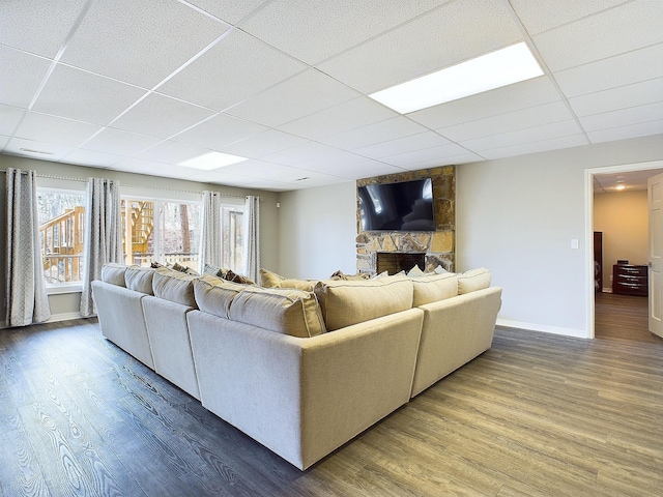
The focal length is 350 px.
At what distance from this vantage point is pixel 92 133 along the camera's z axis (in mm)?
3635

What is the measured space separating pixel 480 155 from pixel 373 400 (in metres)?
3.79

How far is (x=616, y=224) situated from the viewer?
790cm

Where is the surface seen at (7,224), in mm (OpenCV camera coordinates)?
(-4286, -322, 4586)

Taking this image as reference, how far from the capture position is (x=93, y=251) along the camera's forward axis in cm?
527

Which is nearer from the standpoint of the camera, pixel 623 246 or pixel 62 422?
pixel 62 422

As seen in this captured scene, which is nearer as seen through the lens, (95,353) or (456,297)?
(456,297)

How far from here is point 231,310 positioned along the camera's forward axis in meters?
2.09

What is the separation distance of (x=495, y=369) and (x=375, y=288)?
5.76ft

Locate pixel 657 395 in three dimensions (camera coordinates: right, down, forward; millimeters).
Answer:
(2458, 1106, 2613)

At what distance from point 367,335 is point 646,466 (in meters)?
1.58

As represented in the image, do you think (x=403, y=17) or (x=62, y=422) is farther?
(x=62, y=422)

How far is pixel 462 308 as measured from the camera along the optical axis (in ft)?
9.49

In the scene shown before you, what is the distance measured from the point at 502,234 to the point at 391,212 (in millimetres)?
1747

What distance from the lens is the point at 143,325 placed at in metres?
3.07

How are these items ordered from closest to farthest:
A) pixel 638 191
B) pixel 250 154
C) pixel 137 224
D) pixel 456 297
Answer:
pixel 456 297, pixel 250 154, pixel 137 224, pixel 638 191

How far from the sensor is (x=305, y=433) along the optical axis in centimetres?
168

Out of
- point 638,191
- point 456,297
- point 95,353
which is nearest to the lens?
point 456,297

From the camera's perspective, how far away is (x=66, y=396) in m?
2.64

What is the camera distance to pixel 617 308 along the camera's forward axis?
6.03 meters

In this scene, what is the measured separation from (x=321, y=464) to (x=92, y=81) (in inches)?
115

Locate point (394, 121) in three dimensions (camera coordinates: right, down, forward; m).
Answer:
(0.60, -1.22, 3.32)

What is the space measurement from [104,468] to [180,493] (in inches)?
20.4
